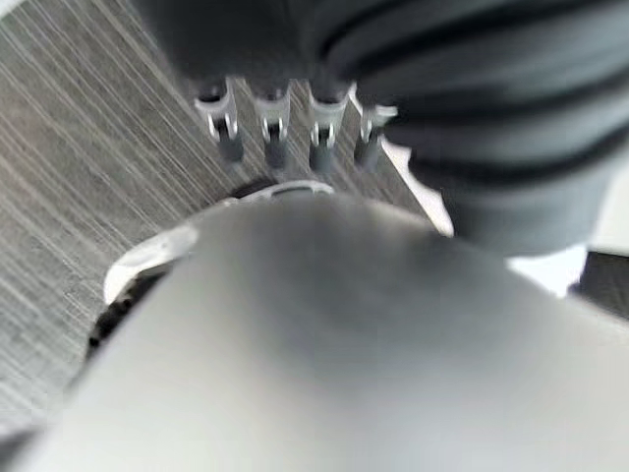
(1) Say the depth of the spot at (309, 251).
A: 0.071 meters
B: 0.132 meters
Solution: B: 0.132 meters
(2) Say the depth of the spot at (291, 440).
A: 0.152 meters
B: 0.076 meters
Solution: B: 0.076 meters
(3) Say the depth of the spot at (604, 44).
A: 0.082 meters
B: 0.037 meters
C: 0.017 meters
D: 0.008 meters
Solution: B: 0.037 meters
(4) Say the depth of the spot at (410, 376).
A: 0.084 meters
B: 0.142 meters
Solution: A: 0.084 meters
(5) Say the depth of the spot at (420, 258).
A: 0.034 meters
B: 0.121 meters
C: 0.064 meters
Solution: B: 0.121 meters
